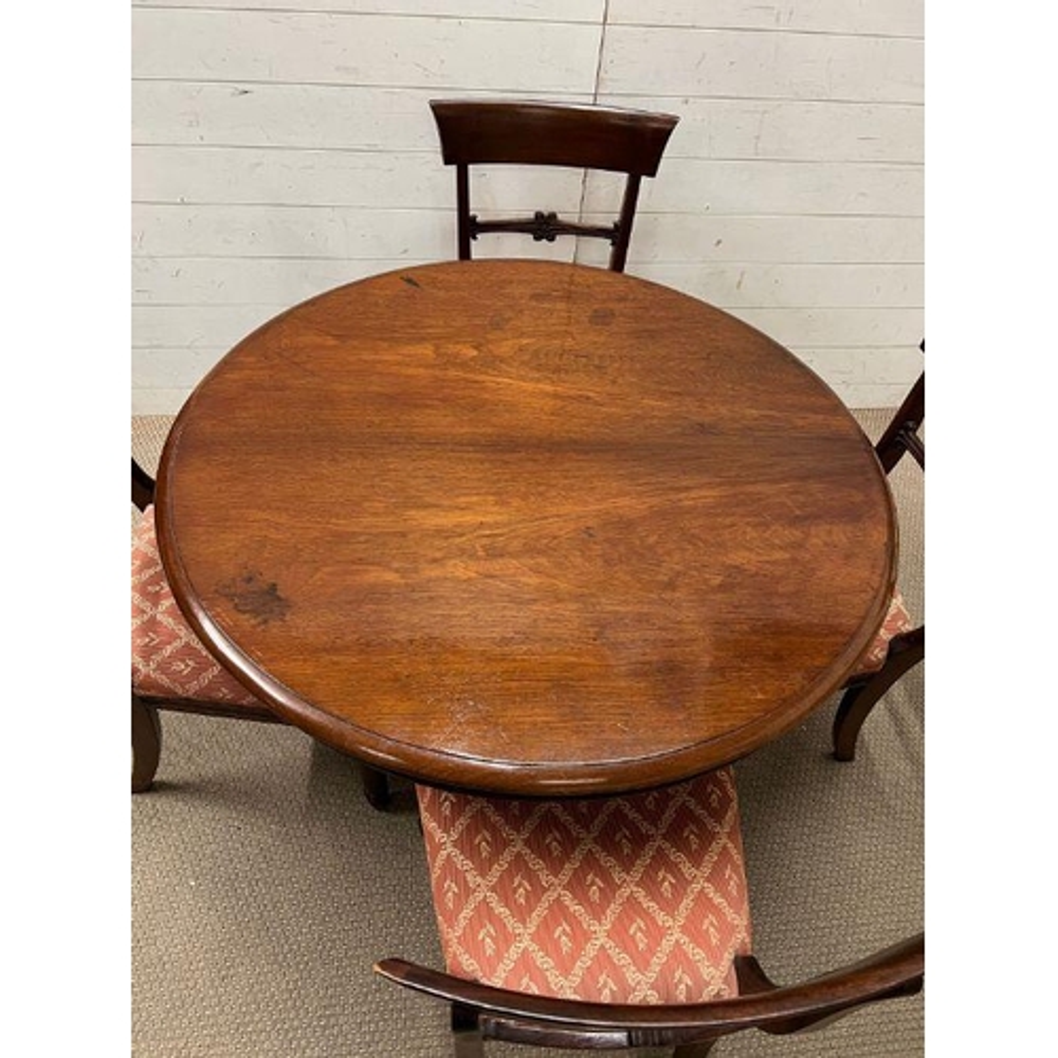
What's the depth of the round wooden table @ (525, 527) in this frame, in m?
Answer: 2.21 m
Measure the width of the curved chair leg @ (868, 701) from the image. Report lengths in m.
Answer: 0.06 m
From end to end, how long is the upholstered seat cushion @ (591, 891), in m?
Answer: 0.45 m
